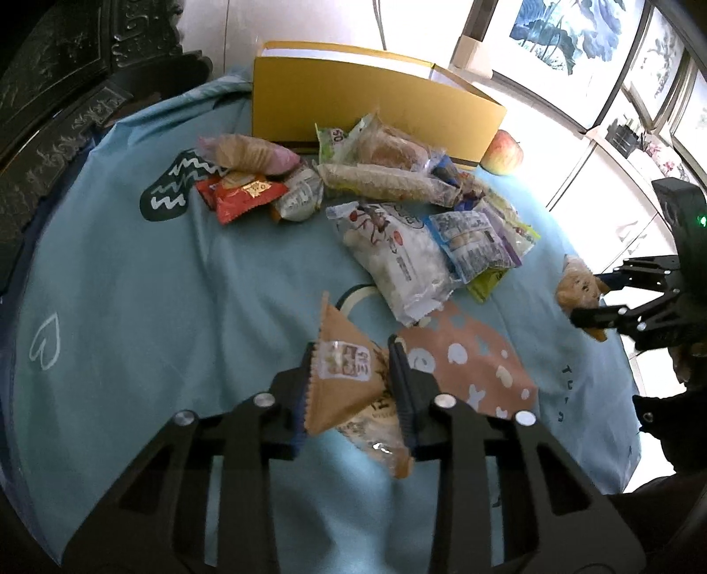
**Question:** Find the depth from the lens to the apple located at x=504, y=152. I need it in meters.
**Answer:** About 0.34 m.

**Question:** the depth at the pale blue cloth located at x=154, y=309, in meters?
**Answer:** About 0.16 m.

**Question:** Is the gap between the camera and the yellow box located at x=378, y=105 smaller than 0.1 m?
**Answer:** No.

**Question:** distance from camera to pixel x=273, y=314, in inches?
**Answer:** About 7 in.

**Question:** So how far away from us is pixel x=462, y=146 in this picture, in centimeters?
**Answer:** About 32 cm.

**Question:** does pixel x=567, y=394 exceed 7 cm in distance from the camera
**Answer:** Yes.

